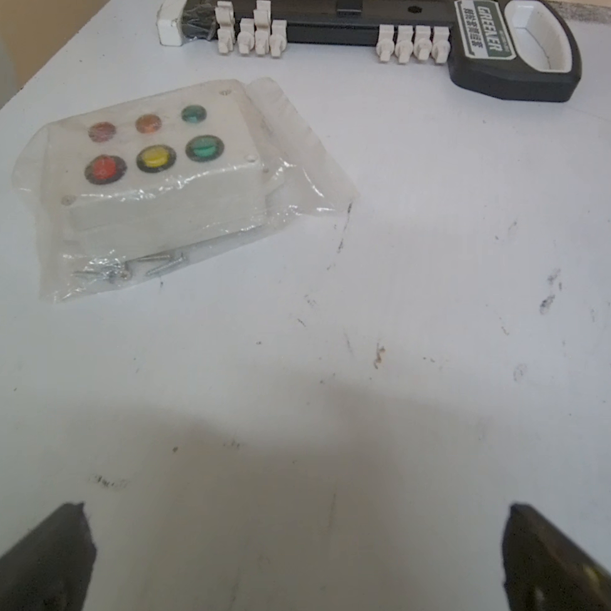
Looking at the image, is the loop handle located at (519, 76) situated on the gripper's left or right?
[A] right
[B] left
A
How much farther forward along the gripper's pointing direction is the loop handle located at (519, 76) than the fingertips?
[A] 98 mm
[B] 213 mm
B
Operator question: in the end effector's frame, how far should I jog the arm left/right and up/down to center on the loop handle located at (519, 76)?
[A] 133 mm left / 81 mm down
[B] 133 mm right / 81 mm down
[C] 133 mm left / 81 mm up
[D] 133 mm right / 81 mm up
D
